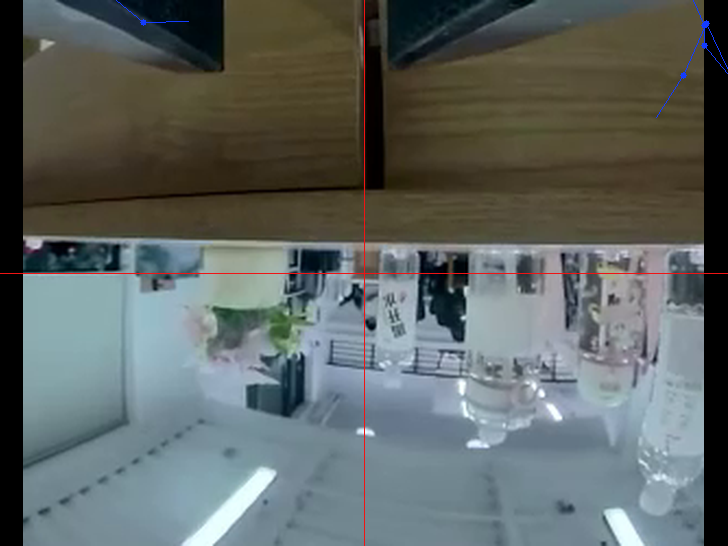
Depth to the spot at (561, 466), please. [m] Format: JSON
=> {"value_m": 3.25}
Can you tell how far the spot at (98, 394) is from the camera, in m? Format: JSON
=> {"value_m": 2.78}
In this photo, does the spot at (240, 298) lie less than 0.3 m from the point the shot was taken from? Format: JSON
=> {"value": false}
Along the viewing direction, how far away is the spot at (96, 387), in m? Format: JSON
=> {"value_m": 2.76}
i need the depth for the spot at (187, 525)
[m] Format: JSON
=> {"value_m": 2.30}
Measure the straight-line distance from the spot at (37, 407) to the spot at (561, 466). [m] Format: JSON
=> {"value_m": 5.31}
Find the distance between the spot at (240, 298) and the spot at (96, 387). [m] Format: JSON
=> {"value_m": 3.75}
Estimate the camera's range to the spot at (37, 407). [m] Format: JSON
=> {"value_m": 2.11}
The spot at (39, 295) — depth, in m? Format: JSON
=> {"value_m": 2.16}
